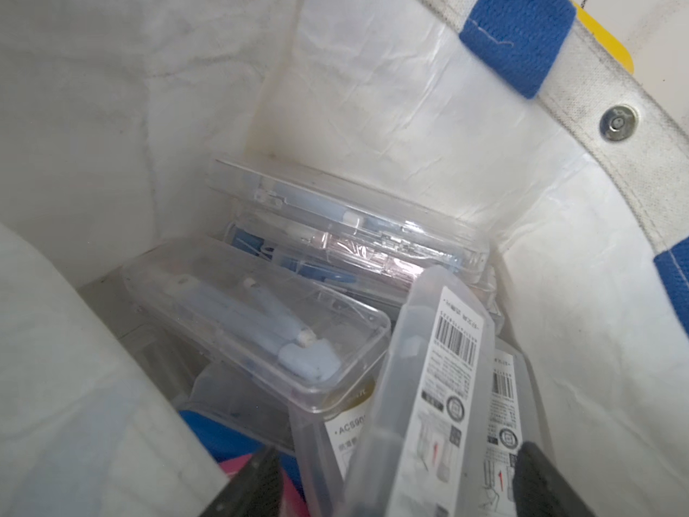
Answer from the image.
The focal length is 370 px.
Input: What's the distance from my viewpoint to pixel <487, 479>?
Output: 0.135 metres
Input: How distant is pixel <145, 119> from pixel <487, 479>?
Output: 0.171 metres
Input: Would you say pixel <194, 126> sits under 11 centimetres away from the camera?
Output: No
